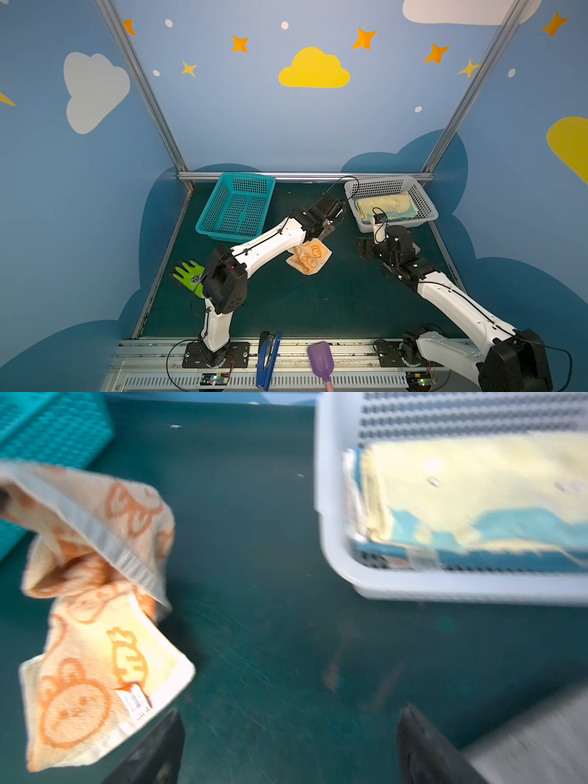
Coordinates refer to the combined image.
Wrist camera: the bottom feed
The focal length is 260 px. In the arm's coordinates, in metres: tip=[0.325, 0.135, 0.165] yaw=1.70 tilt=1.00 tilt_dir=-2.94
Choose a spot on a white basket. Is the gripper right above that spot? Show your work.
White basket: pixel (325, 479)
Spot straight below the gripper: (294, 731)
Error right in the image ≈ 0.036 m
Error up in the image ≈ 0.167 m
Image right, in the arm's axes = (cos(yaw), sin(yaw)) = (cos(1.70), sin(1.70)) = (-0.129, 0.992)
Image up, in the arm's axes = (-sin(yaw), cos(yaw)) = (-0.992, -0.129)
Move = error right × image right + error up × image up = 0.036 × (-0.129, 0.992) + 0.167 × (-0.992, -0.129) = (-0.170, 0.014) m
Target = tip + move = (0.325, 0.135) + (-0.170, 0.014) = (0.155, 0.149) m
Length of the move = √((-0.170)² + 0.014²) = 0.171 m
Lined up (within 0.02 m)? 0.171 ≥ 0.02, so no
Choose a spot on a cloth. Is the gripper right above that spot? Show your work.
Cloth: pixel (82, 695)
Spot straight below the gripper: (294, 731)
Error right in the image ≈ -0.188 m
Error up in the image ≈ 0.027 m
Image right, in the arm's axes = (cos(yaw), sin(yaw)) = (cos(1.70), sin(1.70)) = (-0.129, 0.992)
Image up, in the arm's axes = (-sin(yaw), cos(yaw)) = (-0.992, -0.129)
Move = error right × image right + error up × image up = -0.188 × (-0.129, 0.992) + 0.027 × (-0.992, -0.129) = (-0.003, -0.190) m
Target = tip + move = (0.325, 0.135) + (-0.003, -0.190) = (0.322, -0.055) m
Length of the move = √((-0.003)² + (-0.190)²) = 0.190 m
Lined up (within 0.02 m)? 0.190 ≥ 0.02, so no
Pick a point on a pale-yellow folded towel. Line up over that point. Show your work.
Pale-yellow folded towel: pixel (491, 475)
Spot straight below the gripper: (294, 731)
Error right in the image ≈ 0.204 m
Error up in the image ≈ 0.204 m
Image right, in the arm's axes = (cos(yaw), sin(yaw)) = (cos(1.70), sin(1.70)) = (-0.129, 0.992)
Image up, in the arm's axes = (-sin(yaw), cos(yaw)) = (-0.992, -0.129)
Move = error right × image right + error up × image up = 0.204 × (-0.129, 0.992) + 0.204 × (-0.992, -0.129) = (-0.229, 0.176) m
Target = tip + move = (0.325, 0.135) + (-0.229, 0.176) = (0.096, 0.311) m
Length of the move = √((-0.229)² + 0.176²) = 0.289 m
Lined up before the move (within 0.02 m)? 0.289 ≥ 0.02, so no
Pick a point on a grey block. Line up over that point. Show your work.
Grey block: pixel (572, 755)
Spot straight below the gripper: (294, 731)
Error right in the image ≈ 0.186 m
Error up in the image ≈ -0.015 m
Image right, in the arm's axes = (cos(yaw), sin(yaw)) = (cos(1.70), sin(1.70)) = (-0.129, 0.992)
Image up, in the arm's axes = (-sin(yaw), cos(yaw)) = (-0.992, -0.129)
Move = error right × image right + error up × image up = 0.186 × (-0.129, 0.992) + (-0.015) × (-0.992, -0.129) = (-0.009, 0.186) m
Target = tip + move = (0.325, 0.135) + (-0.009, 0.186) = (0.316, 0.321) m
Length of the move = √((-0.009)² + 0.186²) = 0.186 m
Lined up before the move (within 0.02 m)? 0.186 ≥ 0.02, so no
